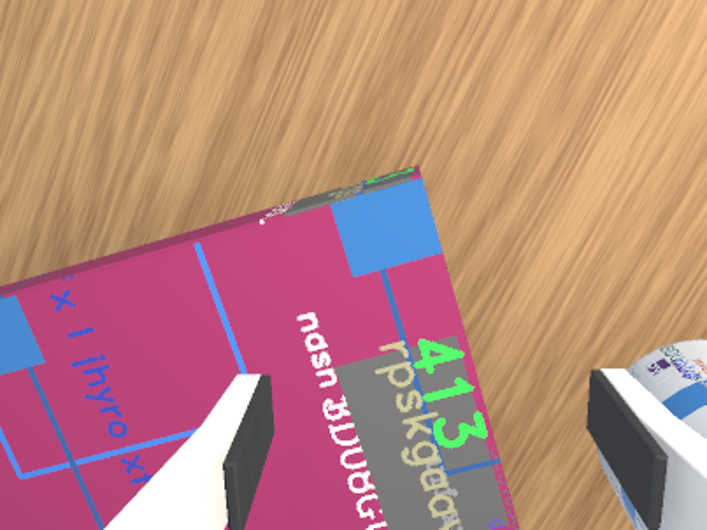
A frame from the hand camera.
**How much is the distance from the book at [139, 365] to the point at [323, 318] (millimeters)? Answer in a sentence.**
As the crow flies, the book at [139, 365] to the point at [323, 318] is 58 mm.

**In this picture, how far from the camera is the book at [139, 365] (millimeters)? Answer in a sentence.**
From the viewpoint of this photo, the book at [139, 365] is 200 mm away.

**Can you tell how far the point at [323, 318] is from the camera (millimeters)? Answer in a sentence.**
The depth of the point at [323, 318] is 192 mm.

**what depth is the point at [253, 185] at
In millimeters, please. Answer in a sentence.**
From where the picture was taken, the point at [253, 185] is about 212 mm away.

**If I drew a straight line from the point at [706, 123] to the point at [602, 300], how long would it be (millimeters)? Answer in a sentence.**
The segment joining the point at [706, 123] and the point at [602, 300] has a length of 64 mm.

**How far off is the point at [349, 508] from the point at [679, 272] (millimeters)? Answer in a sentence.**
The segment joining the point at [679, 272] and the point at [349, 508] has a length of 131 mm.

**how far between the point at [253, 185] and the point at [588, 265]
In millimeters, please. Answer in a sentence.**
The point at [253, 185] and the point at [588, 265] sit about 112 mm from each other.

